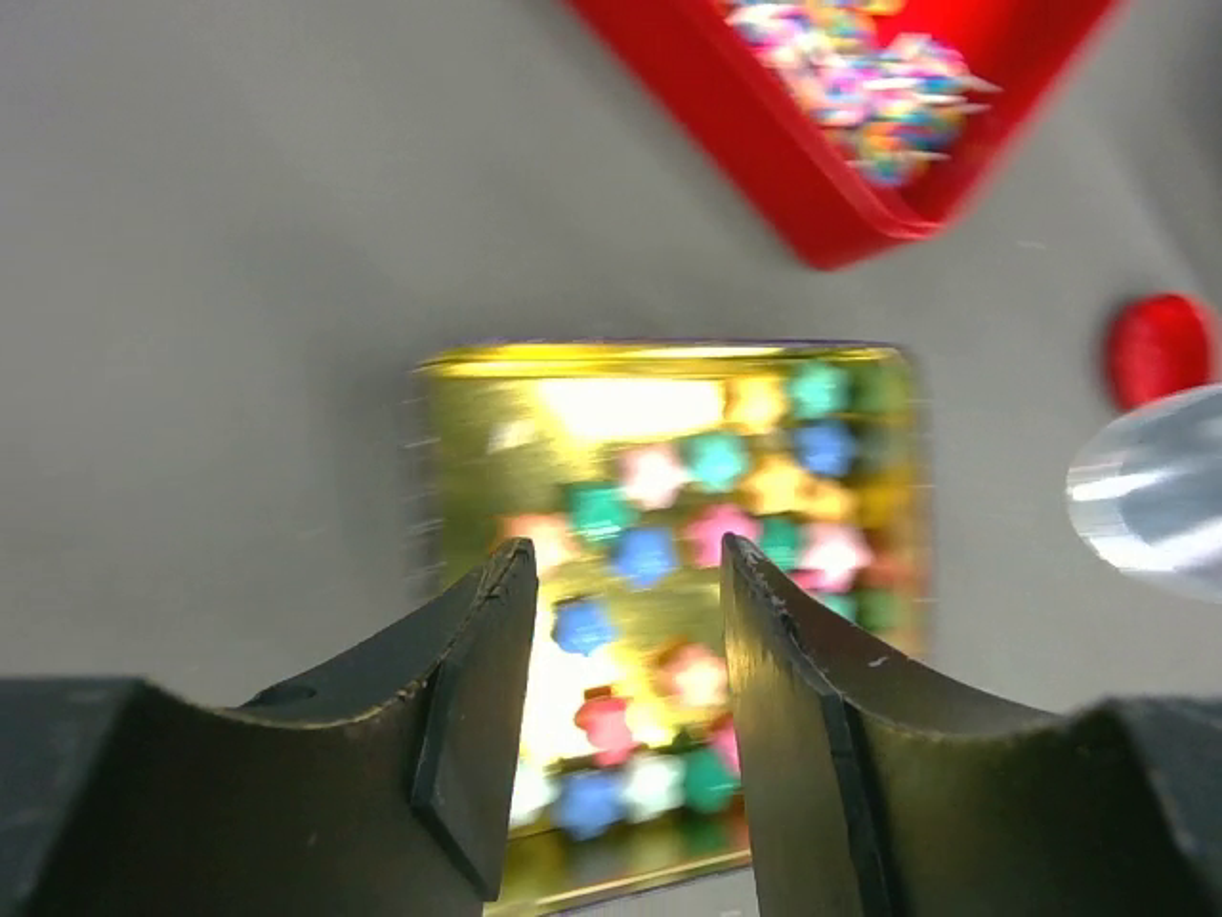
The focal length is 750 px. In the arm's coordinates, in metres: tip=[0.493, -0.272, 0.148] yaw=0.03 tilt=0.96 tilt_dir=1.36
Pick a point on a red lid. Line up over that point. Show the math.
Red lid: pixel (1159, 342)
Spot straight below the gripper: (524, 530)
Error right in the image ≈ 0.318 m
Error up in the image ≈ 0.087 m
Image right, in the arm's axes = (cos(yaw), sin(yaw)) = (cos(0.03), sin(0.03)) = (1.000, 0.030)
Image up, in the arm's axes = (-sin(yaw), cos(yaw)) = (-0.030, 1.000)
Move = error right · image right + error up · image up = 0.318 · (1.000, 0.030) + 0.087 · (-0.030, 1.000) = (0.315, 0.097) m
New position = tip + move = (0.493, -0.272) + (0.315, 0.097) = (0.808, -0.175) m
Distance to move = √(0.315² + 0.097²) = 0.330 m
Lined up before moving (within 0.02 m)? 0.330 ≥ 0.02, so no
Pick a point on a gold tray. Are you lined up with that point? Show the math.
Gold tray: pixel (531, 421)
Spot straight below the gripper: (524, 530)
Error right in the image ≈ 0.003 m
Error up in the image ≈ 0.038 m
Image right, in the arm's axes = (cos(yaw), sin(yaw)) = (cos(0.03), sin(0.03)) = (1.000, 0.030)
Image up, in the arm's axes = (-sin(yaw), cos(yaw)) = (-0.030, 1.000)
Move = error right · image right + error up · image up = 0.003 · (1.000, 0.030) + 0.038 · (-0.030, 1.000) = (0.002, 0.038) m
New position = tip + move = (0.493, -0.272) + (0.002, 0.038) = (0.495, -0.234) m
Distance to move = √(0.002² + 0.038²) = 0.038 m
Lined up (within 0.02 m)? 0.038 ≥ 0.02, so no
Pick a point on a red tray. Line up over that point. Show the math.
Red tray: pixel (837, 220)
Spot straight below the gripper: (524, 530)
Error right in the image ≈ 0.107 m
Error up in the image ≈ 0.110 m
Image right, in the arm's axes = (cos(yaw), sin(yaw)) = (cos(0.03), sin(0.03)) = (1.000, 0.030)
Image up, in the arm's axes = (-sin(yaw), cos(yaw)) = (-0.030, 1.000)
Move = error right · image right + error up · image up = 0.107 · (1.000, 0.030) + 0.110 · (-0.030, 1.000) = (0.104, 0.113) m
New position = tip + move = (0.493, -0.272) + (0.104, 0.113) = (0.597, -0.159) m
Distance to move = √(0.104² + 0.113²) = 0.154 m
Lined up before moving (within 0.02 m)? 0.154 ≥ 0.02, so no
